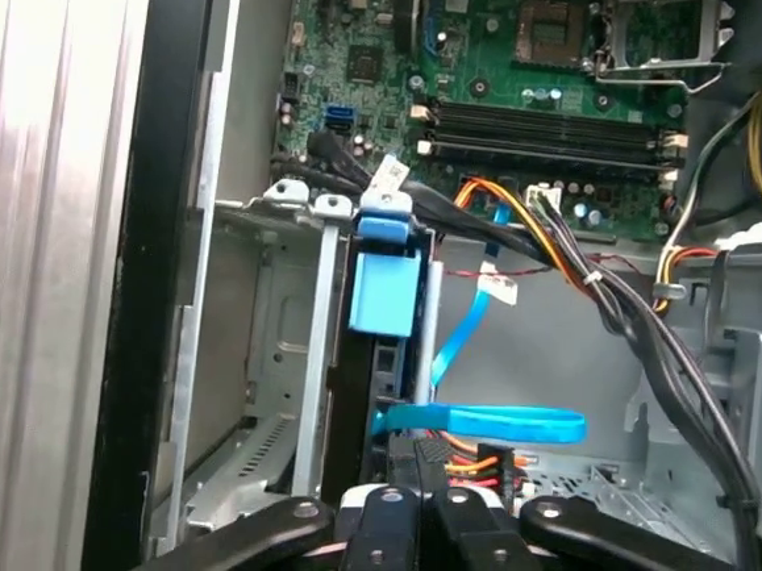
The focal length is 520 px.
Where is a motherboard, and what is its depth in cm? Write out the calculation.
Location: (446, 54)
Opposite edges: (288, 37), (686, 96)
Span in pixels = √((686 - 288)² + (96 - 37)²) = 402 px
Real span ≈ 24.3 cm
Depth = focal length × real span / span in pixels = 520 × 24.3 / 402 = 31.4 cm
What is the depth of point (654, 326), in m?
0.24
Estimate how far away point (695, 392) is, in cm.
22.3
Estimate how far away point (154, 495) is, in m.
0.17
